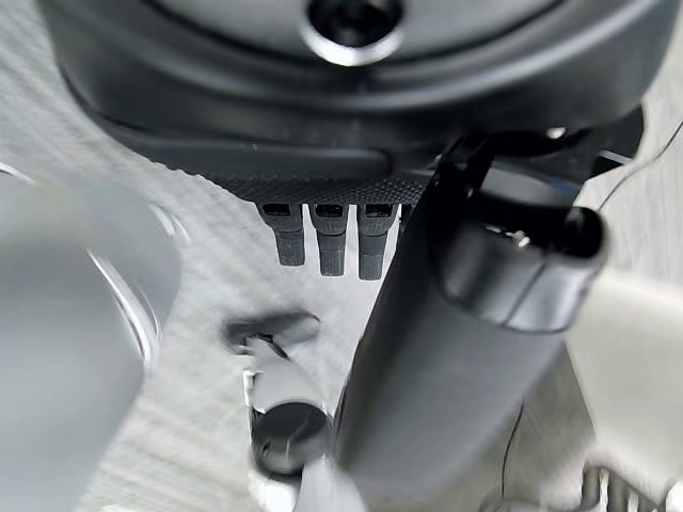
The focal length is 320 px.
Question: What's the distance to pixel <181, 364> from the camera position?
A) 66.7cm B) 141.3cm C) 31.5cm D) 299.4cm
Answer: A

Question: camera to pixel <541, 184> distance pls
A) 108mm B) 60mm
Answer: B

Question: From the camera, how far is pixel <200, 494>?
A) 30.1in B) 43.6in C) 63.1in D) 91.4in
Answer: A

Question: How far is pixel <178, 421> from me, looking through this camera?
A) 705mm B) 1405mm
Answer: A

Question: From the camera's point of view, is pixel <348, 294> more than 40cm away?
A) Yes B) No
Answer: A

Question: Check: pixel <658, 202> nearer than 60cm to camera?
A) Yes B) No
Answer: B

